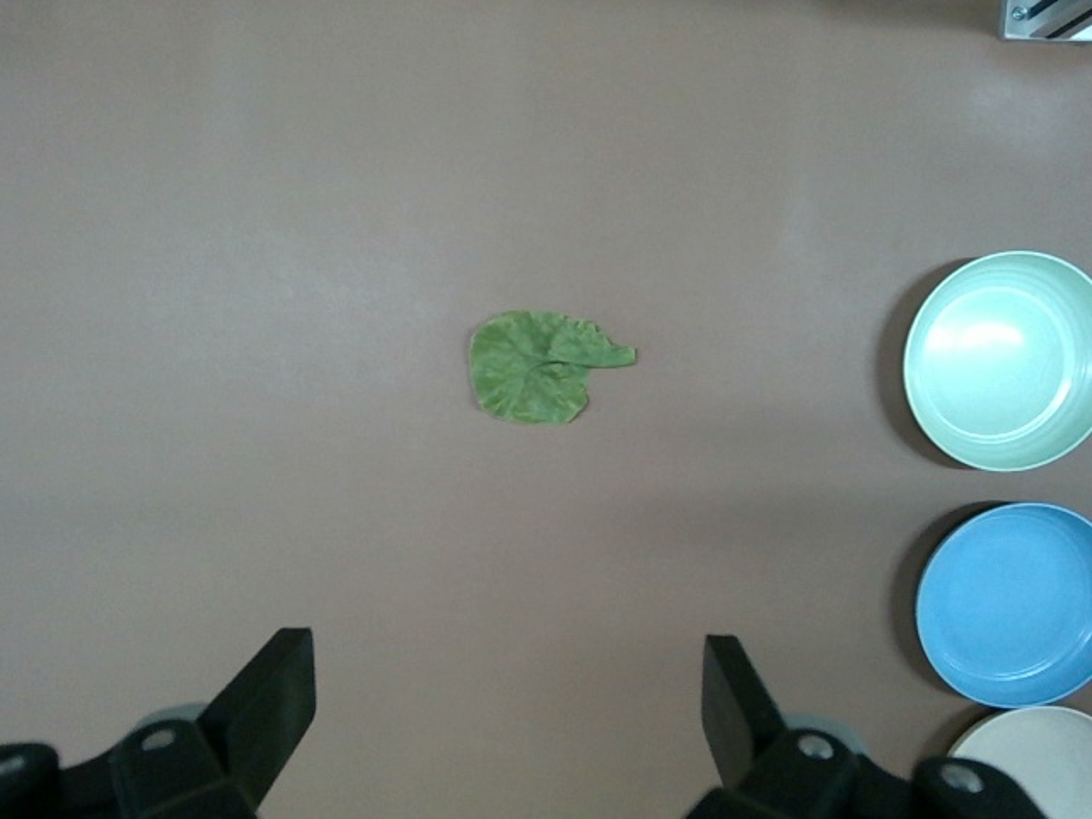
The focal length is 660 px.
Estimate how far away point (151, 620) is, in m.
0.62
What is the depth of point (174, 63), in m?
0.58
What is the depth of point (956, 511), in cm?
62.7
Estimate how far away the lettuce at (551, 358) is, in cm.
61.1
